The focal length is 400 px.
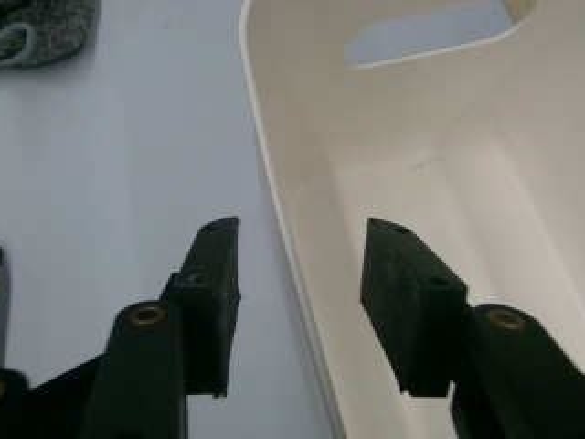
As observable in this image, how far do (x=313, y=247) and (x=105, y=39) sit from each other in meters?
0.217

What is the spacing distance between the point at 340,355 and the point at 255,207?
0.328 feet

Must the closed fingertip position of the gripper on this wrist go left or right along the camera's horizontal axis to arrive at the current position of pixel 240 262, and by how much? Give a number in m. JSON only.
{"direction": "left", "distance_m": 0.032}

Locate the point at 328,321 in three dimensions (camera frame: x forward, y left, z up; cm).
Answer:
(22.6, -2.0, -5.7)

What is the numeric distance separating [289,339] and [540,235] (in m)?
0.162

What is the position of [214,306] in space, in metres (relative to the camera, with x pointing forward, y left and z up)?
(0.072, 0.014, -0.016)

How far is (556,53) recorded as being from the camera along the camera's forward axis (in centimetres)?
21.4

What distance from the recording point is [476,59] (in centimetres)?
21.9

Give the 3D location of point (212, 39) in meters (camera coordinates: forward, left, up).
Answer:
(0.287, 0.059, 0.132)

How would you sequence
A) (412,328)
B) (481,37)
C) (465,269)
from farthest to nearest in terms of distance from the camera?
(481,37) → (465,269) → (412,328)

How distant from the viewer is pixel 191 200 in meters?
0.247

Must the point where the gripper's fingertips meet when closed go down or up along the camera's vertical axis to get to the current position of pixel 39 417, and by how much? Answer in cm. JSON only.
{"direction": "down", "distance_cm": 2.4}

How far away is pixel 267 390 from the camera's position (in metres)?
0.214

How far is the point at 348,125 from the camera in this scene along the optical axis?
0.238 m

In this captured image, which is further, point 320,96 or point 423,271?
point 320,96

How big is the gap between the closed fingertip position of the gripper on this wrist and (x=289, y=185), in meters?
0.138

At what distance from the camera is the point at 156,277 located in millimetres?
230

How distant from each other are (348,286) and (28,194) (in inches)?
8.18

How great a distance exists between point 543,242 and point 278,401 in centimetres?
18.1

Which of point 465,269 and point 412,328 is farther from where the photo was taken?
point 465,269

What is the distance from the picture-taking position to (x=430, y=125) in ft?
0.830

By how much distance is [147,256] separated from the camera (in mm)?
234

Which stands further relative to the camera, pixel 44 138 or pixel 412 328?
pixel 44 138

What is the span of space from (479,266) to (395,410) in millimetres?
96

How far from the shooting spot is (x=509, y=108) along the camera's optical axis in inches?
9.62

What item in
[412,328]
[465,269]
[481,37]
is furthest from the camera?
[481,37]

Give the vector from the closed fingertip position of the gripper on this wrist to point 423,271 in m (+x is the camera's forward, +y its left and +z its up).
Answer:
(-0.036, -0.024, -0.003)
